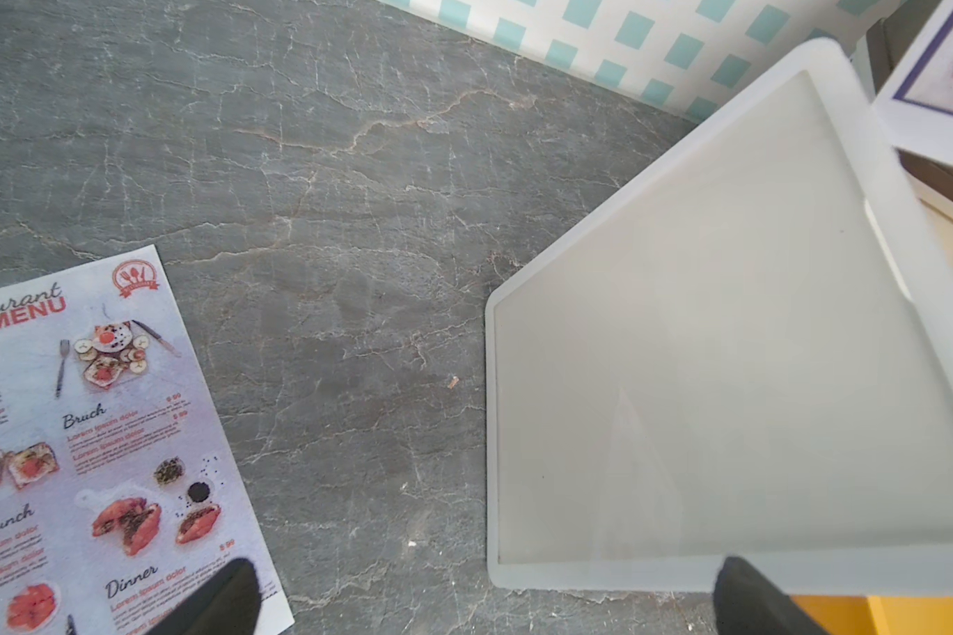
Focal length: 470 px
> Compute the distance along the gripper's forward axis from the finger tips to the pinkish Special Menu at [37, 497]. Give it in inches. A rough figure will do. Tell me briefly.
4in along the approach axis.
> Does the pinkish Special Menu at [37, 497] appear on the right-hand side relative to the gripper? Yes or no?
no
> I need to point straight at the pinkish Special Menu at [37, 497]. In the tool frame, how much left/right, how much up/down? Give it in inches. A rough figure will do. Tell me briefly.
Move 8in to the left and 3in down.
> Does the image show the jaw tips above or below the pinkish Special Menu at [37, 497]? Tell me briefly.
The jaw tips appear below the pinkish Special Menu at [37, 497] in the image.
